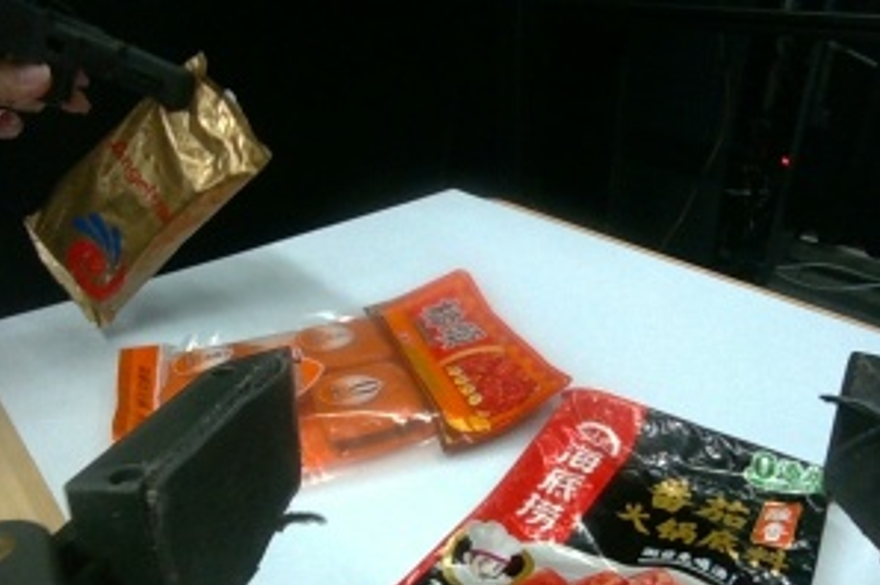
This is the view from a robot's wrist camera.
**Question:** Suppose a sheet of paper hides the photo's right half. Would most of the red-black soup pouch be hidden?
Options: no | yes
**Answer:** yes

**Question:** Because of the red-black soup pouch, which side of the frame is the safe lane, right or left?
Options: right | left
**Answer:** left

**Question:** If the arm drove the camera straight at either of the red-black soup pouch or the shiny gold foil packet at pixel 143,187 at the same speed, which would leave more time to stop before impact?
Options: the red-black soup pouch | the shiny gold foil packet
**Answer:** the shiny gold foil packet

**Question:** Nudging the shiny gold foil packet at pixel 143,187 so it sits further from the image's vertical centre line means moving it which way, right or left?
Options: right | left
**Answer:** left

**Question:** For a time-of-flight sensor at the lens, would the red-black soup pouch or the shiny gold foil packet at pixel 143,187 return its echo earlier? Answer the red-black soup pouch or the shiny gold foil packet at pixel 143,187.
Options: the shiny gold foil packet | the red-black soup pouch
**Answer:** the red-black soup pouch

